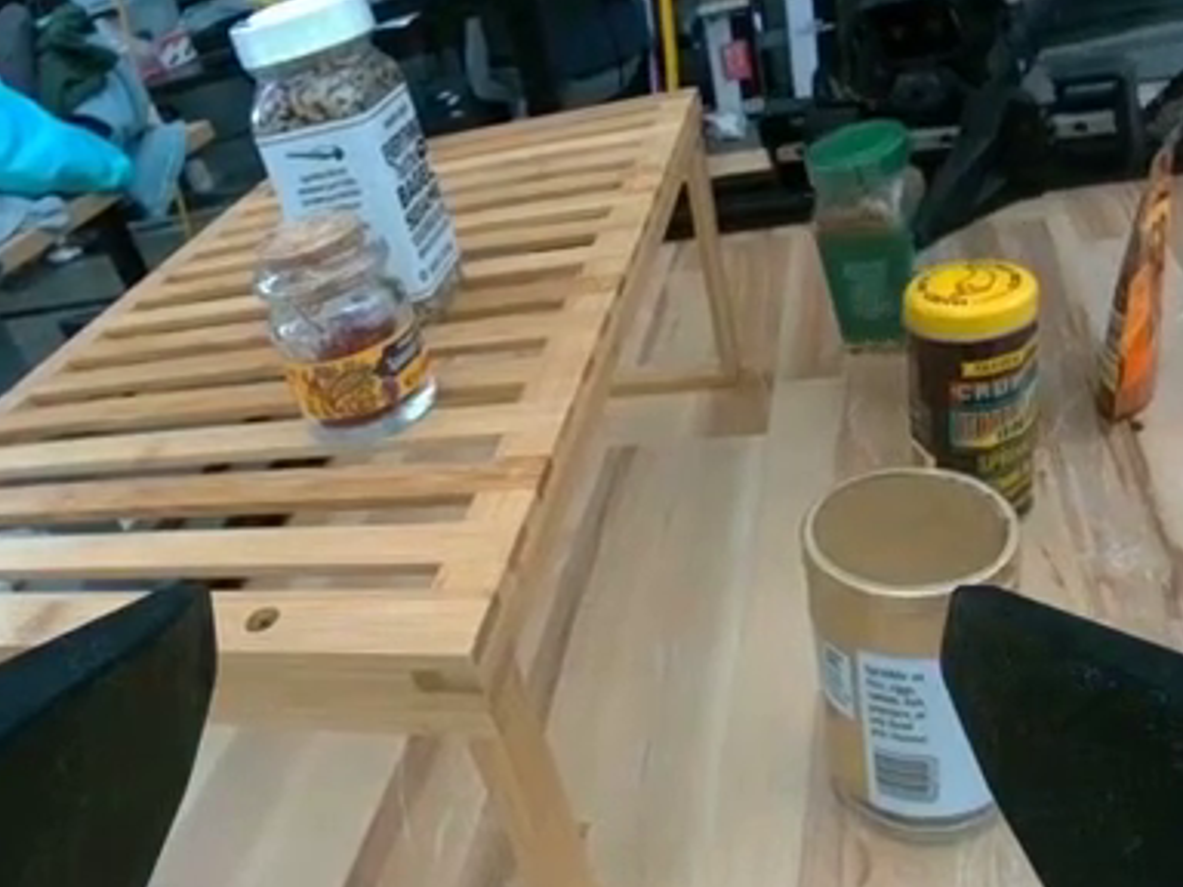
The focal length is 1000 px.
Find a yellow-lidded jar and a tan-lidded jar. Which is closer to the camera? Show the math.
Yellow-lidded jar: at (968, 297), depth ≈ 39.8 cm
Tan-lidded jar: at (916, 531), depth ≈ 31.5 cm
Depths: 31.5 < 39.8
Closer: tan-lidded jar
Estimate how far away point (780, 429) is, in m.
0.565
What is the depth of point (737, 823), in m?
0.366
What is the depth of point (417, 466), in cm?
27.7
